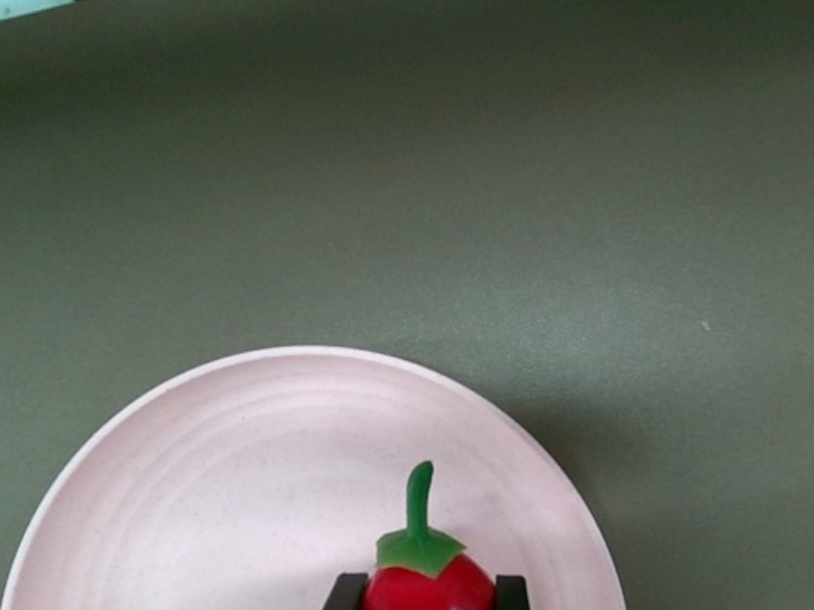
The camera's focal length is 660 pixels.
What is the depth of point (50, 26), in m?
0.240
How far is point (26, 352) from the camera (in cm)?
23.4
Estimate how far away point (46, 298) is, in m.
0.235
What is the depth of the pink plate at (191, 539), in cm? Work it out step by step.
True size ≈ 17.6 cm
Edge pixels: (15, 558), (582, 501)
Size in the image = √((582 − 15)² + (558 − 501)²) = 570 px
Depth = focal length × true size / size in the image = 660 × 17.6 / 570 = 20.4 cm
